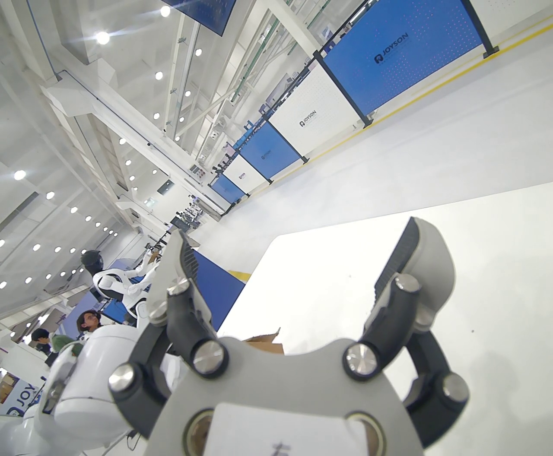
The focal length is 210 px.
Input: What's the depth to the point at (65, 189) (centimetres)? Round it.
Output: ~445 cm
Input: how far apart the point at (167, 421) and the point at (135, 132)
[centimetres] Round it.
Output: ~453 cm
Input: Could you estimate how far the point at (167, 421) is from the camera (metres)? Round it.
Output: ~0.04 m
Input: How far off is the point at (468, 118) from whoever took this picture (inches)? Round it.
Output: ~63 in
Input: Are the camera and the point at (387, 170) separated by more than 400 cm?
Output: no
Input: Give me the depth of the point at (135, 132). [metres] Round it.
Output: ~3.45 m
